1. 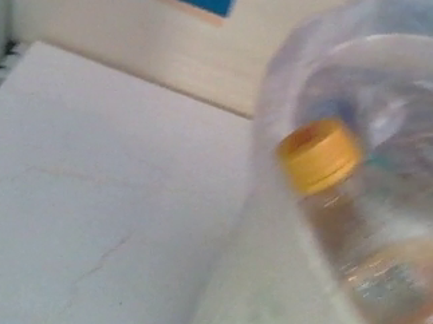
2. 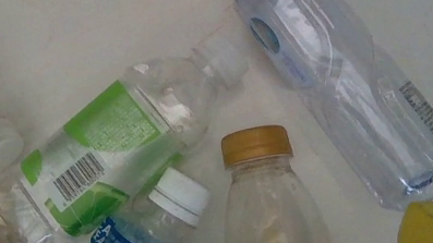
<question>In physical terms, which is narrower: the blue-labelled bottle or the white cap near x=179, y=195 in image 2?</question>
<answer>the white cap</answer>
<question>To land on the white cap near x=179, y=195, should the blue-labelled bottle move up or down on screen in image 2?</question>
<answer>down</answer>
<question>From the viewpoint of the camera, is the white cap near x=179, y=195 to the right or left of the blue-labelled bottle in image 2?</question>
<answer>left</answer>
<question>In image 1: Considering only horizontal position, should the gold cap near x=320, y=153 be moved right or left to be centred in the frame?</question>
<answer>left</answer>
